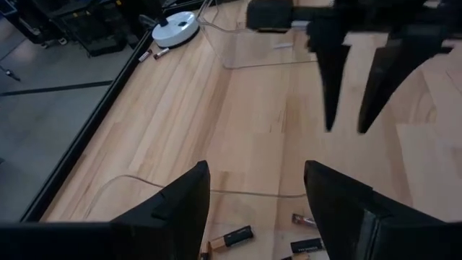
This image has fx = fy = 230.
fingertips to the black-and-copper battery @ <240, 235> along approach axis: 10.8 cm
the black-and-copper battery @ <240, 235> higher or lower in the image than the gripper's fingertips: lower
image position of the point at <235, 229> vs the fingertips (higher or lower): lower
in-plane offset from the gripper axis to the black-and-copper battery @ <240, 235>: 0.2 cm to the left; 14.2 cm down
